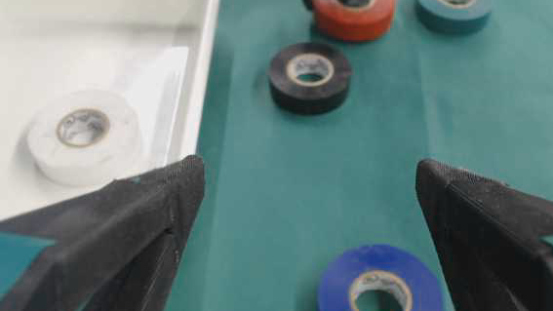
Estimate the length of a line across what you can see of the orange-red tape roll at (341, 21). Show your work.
Physical size ~ 7.0 cm
Edge pixels: (315, 8), (394, 8)
Apparent size = 394 - 315 = 79 px
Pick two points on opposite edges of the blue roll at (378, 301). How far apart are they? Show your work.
Physical size ~ 7.5 cm
Edge pixels: (317, 301), (442, 301)
Apparent size = 442 - 317 = 125 px
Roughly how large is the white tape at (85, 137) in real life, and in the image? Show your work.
Physical size ~ 7.6 cm
Edge pixels: (29, 146), (140, 130)
Apparent size = sqrt((140 - 29)**2 + (146 - 130)**2) = 112 px
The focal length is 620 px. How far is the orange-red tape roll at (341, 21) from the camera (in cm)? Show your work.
Depth = focal length * physical size / apparent size = 620 * 7.0 / 79 = 54.9 cm
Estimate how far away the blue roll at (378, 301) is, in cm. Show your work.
Depth = focal length * physical size / apparent size = 620 * 7.5 / 125 = 37.2 cm
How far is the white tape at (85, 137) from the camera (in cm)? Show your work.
Depth = focal length * physical size / apparent size = 620 * 7.6 / 112 = 42.1 cm
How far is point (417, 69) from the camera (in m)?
0.526
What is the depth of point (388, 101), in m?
0.501
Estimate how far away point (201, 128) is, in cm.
47.7
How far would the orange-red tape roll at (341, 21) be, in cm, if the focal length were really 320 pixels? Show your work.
Depth = focal length * physical size / apparent size = 320 * 7.0 / 79 = 28.4 cm
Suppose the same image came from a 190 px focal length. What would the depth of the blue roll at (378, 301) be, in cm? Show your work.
Depth = focal length * physical size / apparent size = 190 * 7.5 / 125 = 11.4 cm
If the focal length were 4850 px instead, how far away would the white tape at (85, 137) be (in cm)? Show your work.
Depth = focal length * physical size / apparent size = 4850 * 7.6 / 112 = 329.1 cm
